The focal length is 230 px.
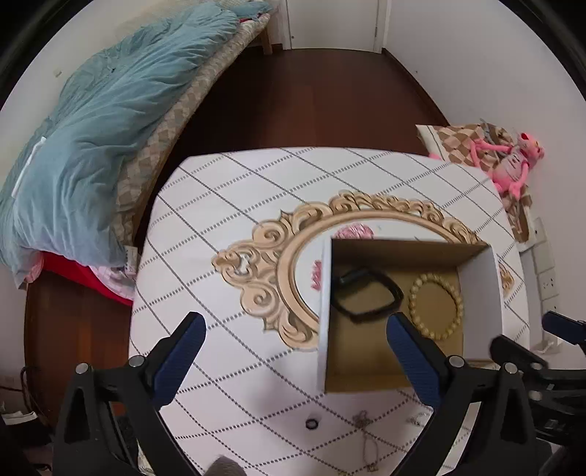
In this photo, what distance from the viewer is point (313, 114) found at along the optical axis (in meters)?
1.006

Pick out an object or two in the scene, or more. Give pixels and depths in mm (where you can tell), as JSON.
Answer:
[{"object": "blue duvet", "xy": [92, 128]}, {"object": "beige bead bracelet", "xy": [436, 306]}, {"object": "small black ring", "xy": [311, 424]}, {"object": "black watch", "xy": [366, 297], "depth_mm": 222}]

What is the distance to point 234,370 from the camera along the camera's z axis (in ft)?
0.667

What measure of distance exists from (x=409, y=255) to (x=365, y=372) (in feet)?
0.408

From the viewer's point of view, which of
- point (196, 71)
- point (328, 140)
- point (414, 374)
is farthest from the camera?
point (328, 140)

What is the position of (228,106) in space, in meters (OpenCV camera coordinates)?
(-0.391, -0.838, 1.094)

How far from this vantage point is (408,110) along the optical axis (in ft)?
3.342

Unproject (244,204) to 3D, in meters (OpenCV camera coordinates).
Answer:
(-0.064, -0.056, 0.278)

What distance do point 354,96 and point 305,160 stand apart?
1143 millimetres

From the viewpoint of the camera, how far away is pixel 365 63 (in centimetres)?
130.9

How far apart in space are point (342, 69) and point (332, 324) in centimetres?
176.1

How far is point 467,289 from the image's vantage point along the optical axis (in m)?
0.198

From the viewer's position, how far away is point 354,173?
0.286 m

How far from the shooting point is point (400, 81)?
1.178 m

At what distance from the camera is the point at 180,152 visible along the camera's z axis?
3.167 feet

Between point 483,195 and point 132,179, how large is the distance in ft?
2.091

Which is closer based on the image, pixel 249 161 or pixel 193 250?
pixel 193 250

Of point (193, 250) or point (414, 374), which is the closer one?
point (414, 374)
